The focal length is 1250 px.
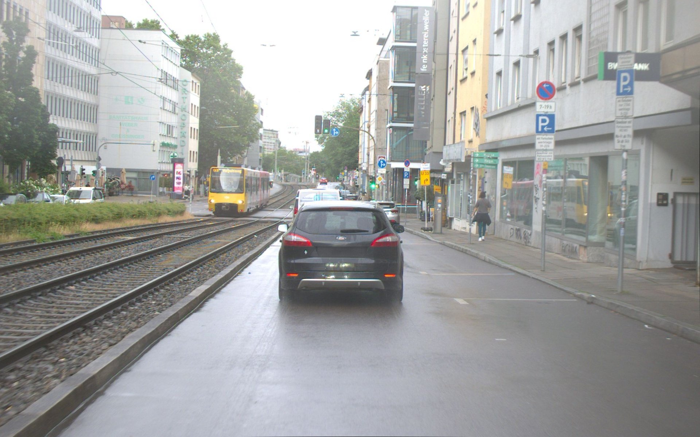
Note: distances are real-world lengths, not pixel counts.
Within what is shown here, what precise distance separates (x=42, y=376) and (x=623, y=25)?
741 inches

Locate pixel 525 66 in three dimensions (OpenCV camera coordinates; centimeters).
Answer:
(613, -507, 4313)

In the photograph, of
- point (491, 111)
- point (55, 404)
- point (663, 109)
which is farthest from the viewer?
point (491, 111)

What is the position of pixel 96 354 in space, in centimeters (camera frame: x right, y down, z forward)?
(-227, 126, 1131)

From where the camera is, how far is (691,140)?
78.9ft

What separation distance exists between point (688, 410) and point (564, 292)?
38.9 feet

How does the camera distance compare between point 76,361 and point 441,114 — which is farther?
point 441,114

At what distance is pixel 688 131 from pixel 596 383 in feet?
47.4

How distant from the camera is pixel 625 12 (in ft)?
86.9

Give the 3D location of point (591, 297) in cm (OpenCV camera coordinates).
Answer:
(381, 129, 1952)

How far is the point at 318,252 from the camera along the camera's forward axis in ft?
55.5

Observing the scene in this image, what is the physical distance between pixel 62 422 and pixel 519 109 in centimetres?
3557

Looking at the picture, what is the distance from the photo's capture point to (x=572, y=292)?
68.3ft

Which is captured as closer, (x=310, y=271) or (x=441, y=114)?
(x=310, y=271)

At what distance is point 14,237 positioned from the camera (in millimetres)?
32199

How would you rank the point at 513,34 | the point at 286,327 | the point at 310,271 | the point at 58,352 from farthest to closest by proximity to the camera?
the point at 513,34, the point at 310,271, the point at 286,327, the point at 58,352

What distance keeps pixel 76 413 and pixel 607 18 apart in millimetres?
22280

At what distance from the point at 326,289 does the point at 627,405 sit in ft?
27.2

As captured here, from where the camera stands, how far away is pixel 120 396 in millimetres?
9316

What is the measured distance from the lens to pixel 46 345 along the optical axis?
39.0 feet

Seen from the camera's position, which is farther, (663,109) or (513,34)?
(513,34)

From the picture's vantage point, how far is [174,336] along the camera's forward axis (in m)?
13.4

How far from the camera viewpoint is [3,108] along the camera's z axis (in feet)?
198
